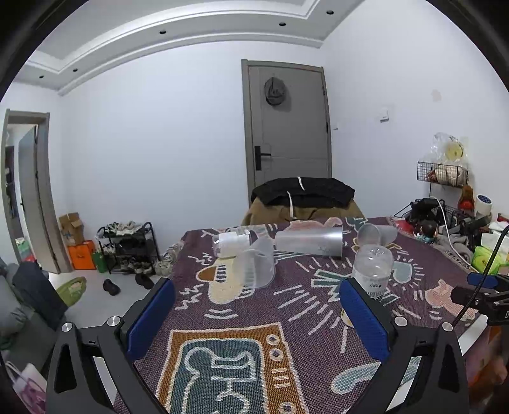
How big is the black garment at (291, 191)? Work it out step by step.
Actual size ≈ 47.6 cm
Edge pixels: (252, 190), (354, 194)
Size in pixels = sqrt((354 - 252)^2 + (194 - 190)^2) = 102 px
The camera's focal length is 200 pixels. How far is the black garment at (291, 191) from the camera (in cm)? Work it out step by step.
Distance from the camera = focal length * actual size / size in pixels = 200 * 47.6 / 102 = 93.3 cm
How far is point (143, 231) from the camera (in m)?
1.674
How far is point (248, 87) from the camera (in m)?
1.577
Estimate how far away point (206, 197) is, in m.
1.855
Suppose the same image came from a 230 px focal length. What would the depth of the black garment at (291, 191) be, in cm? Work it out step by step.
Distance from the camera = focal length * actual size / size in pixels = 230 * 47.6 / 102 = 107.3 cm
